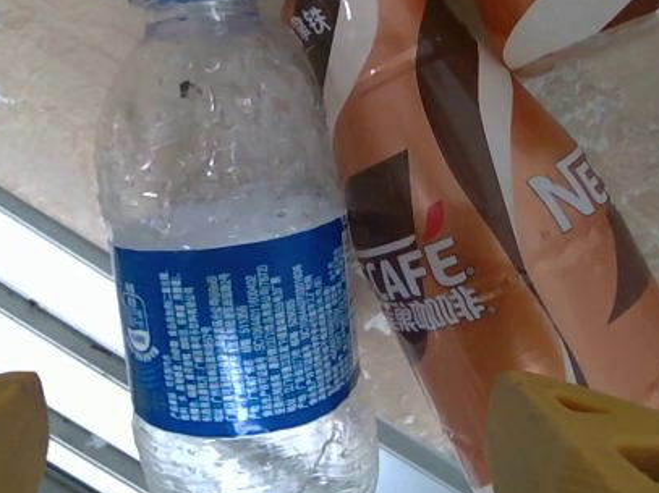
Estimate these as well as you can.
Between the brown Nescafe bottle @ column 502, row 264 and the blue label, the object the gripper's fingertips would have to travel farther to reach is the brown Nescafe bottle.
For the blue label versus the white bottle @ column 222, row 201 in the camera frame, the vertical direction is down.
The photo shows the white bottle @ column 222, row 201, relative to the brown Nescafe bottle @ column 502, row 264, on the left.
